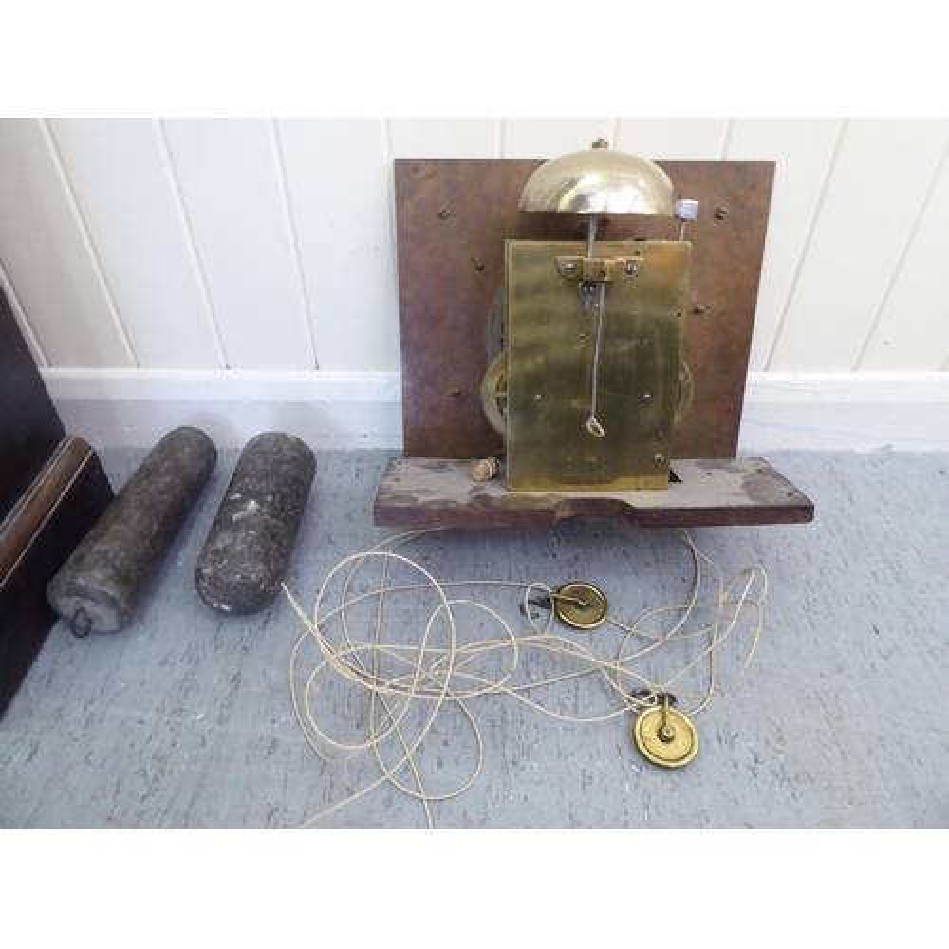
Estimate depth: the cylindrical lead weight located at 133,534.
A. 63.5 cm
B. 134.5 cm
A
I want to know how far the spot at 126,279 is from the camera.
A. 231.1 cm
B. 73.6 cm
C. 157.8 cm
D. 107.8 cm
B
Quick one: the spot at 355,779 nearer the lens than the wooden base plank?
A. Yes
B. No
A
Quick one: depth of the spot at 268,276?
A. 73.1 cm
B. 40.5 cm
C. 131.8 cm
A
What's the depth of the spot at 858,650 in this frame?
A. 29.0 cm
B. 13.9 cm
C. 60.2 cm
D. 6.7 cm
C
